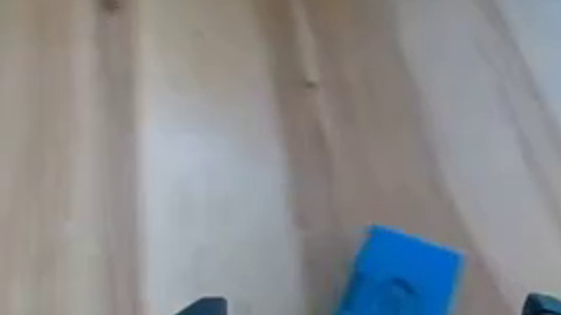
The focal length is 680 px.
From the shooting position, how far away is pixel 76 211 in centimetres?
14.6

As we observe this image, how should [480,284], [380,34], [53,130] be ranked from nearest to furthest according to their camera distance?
[480,284], [53,130], [380,34]

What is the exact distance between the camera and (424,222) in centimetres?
14.4

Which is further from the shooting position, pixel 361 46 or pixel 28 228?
pixel 361 46

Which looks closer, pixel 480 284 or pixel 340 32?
pixel 480 284

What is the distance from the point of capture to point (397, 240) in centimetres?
13.4

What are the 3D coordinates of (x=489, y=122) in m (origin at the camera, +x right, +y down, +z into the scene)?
(0.050, -0.008, 0.162)

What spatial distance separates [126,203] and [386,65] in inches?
2.88

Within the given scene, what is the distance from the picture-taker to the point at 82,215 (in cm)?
14.6

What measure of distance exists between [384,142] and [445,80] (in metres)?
0.027

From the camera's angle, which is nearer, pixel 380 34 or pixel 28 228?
pixel 28 228

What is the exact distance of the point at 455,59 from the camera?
0.176 meters

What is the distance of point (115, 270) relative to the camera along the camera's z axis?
138mm

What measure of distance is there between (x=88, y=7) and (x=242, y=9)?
0.041m

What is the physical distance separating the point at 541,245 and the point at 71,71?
11.7cm

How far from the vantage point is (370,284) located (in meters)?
0.129

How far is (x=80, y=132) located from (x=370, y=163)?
0.067 meters

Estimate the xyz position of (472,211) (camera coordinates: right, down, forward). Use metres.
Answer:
(0.042, 0.012, 0.146)

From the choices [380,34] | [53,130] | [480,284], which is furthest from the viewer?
[380,34]

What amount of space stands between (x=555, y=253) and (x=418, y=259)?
0.032 meters

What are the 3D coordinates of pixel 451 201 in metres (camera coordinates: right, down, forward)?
(0.038, 0.010, 0.148)

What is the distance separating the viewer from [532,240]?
14.1 centimetres

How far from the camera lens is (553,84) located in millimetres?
170
